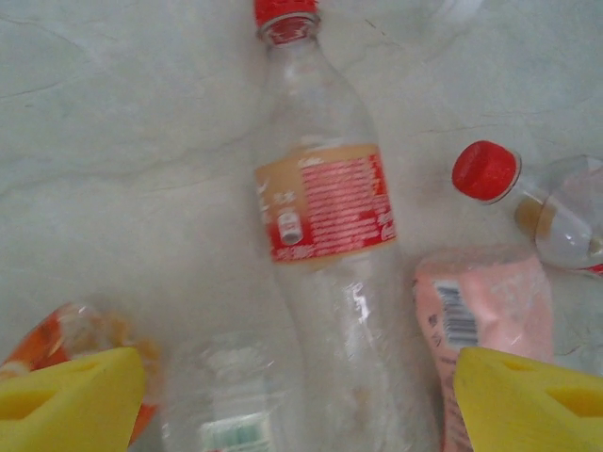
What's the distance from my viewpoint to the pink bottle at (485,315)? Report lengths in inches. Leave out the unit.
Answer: 6.6
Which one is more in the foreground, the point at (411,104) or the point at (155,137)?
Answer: point at (155,137)
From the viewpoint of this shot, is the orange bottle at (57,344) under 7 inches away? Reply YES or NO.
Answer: YES
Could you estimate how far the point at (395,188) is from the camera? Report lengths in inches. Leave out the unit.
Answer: 8.8
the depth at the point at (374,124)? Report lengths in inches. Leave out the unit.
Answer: 8.7
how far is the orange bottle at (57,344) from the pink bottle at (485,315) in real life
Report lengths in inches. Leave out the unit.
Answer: 7.1
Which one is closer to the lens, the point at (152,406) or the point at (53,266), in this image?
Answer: point at (152,406)
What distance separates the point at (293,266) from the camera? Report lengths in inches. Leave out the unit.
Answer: 6.3
